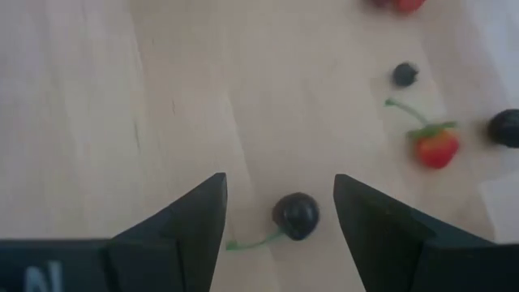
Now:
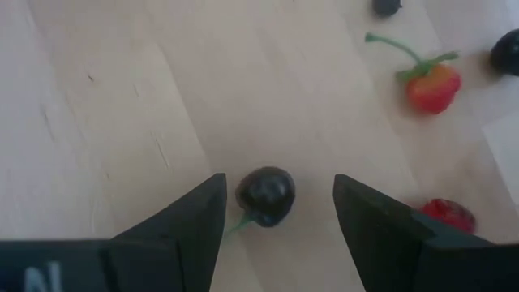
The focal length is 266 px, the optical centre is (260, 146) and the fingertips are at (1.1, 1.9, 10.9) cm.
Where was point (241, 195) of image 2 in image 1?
[277, 214]
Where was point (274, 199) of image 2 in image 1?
[302, 218]
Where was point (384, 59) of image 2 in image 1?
[398, 121]
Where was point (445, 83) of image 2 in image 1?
[447, 146]
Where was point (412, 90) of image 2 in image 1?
[420, 148]
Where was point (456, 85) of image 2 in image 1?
[456, 148]
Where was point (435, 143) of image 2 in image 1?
[437, 192]
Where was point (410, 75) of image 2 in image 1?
[419, 136]
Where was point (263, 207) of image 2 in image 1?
[293, 224]
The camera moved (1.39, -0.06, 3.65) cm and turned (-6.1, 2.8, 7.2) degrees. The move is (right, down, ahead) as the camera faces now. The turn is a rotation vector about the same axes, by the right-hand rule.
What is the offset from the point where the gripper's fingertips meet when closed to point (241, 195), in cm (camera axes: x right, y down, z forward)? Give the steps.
Match in image 1: (277, 214)
Lens distortion: small
With the camera's turn undone = (277, 214) rotated by (6.1, -2.8, -7.2) degrees = (270, 183)
Parallax in x = 270 - 241 = 29 px
Pixels from centre = 270 - 260 = 10 px
Depth = (focal length * move right - pixels from centre * move ahead) / parallax = (266 * 1.39 - 10 * 3.65) / 29 = (369.74 - 36.5) / 29 = 333.24 / 29 = 11.5 cm
Right of the camera = (x - centre x) * depth / focal length = (241 - 260) * 11.5 / 266 = -0.8 cm
Down from the camera = (y - centre y) * depth / focal length = (195 - 146) * 11.5 / 266 = 2.1 cm
Offset = (right, down, depth) - fingertips = (-0.8, 2.1, 11.5) - (1.1, 1.9, 10.9) = (-1.9, 0.2, 0.6) cm
Is that point where the fingertips would close? yes
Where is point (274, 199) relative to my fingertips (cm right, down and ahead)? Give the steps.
Match in image 1: (302, 218)
Lens distortion: small
With the camera's turn undone = (302, 218) rotated by (6.1, -2.8, -7.2) degrees = (295, 183)
Parallax in x = 295 - 274 = 21 px
Pixels from centre = 295 - 260 = 35 px
Depth = (focal length * move right - pixels from centre * move ahead) / parallax = (266 * 1.39 - 35 * 3.65) / 21 = (369.74 - 127.75) / 21 = 241.99 / 21 = 11.5 cm
Right of the camera = (x - centre x) * depth / focal length = (274 - 260) * 11.5 / 266 = 0.6 cm
Down from the camera = (y - centre y) * depth / focal length = (199 - 146) * 11.5 / 266 = 2.3 cm
Offset = (right, down, depth) - fingertips = (0.6, 2.3, 11.5) - (1.1, 1.9, 10.9) = (-0.5, 0.4, 0.6) cm
Is that point where the fingertips would close? yes
